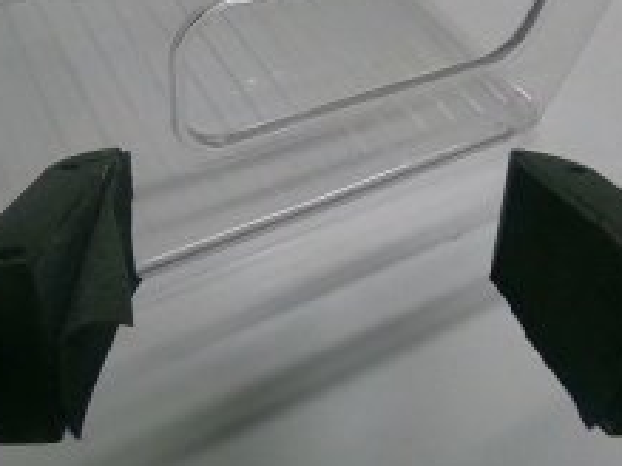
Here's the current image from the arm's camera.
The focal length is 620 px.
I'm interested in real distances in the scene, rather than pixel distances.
Between the spot at pixel column 18, row 282 and the spot at pixel column 373, row 268, the distance is 9.6 centimeters.
Between the spot at pixel column 58, row 299 and the spot at pixel column 174, row 379, the distance is 5.7 centimeters.
Between the spot at pixel column 75, row 453 and the spot at pixel column 160, row 103, the distance is 6.9 centimeters.
The spot at pixel column 18, row 282 lies at roughly 7.1 centimeters from the camera.
From the lens, the spot at pixel column 146, row 265 is about 14.1 centimeters away.
Measured from the camera, the spot at pixel column 160, row 103 sits behind the spot at pixel column 58, row 299 by 3.2 centimeters.
